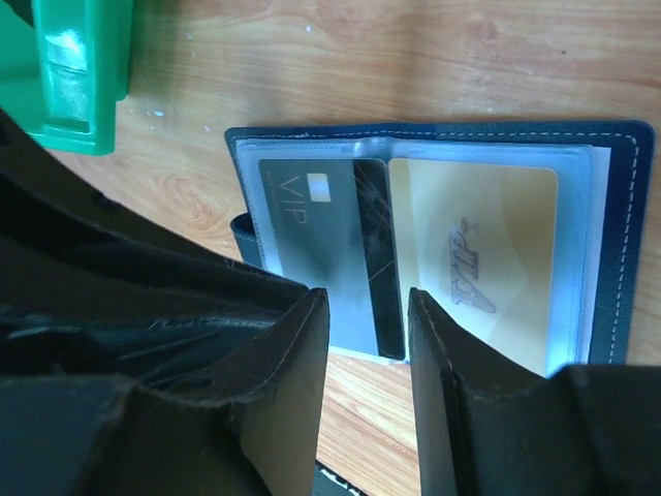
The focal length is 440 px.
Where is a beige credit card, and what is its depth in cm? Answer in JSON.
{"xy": [473, 209], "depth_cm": 13.7}
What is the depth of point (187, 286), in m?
0.14
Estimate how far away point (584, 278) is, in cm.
12.6
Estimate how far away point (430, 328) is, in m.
0.10
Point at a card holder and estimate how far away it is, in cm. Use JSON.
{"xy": [595, 154], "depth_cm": 11.2}
